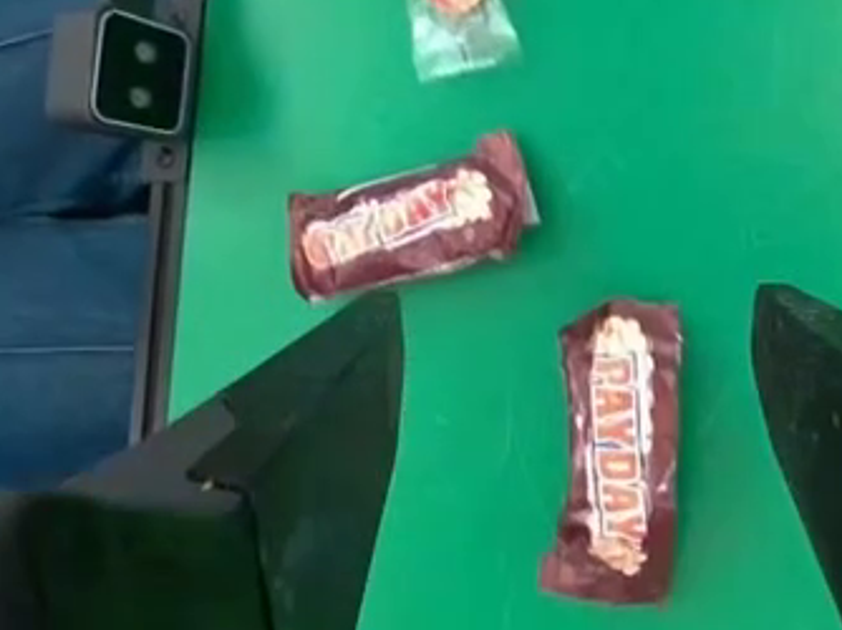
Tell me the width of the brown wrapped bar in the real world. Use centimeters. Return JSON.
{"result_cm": 3.3}
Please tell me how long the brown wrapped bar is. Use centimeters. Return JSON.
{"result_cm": 9.5}
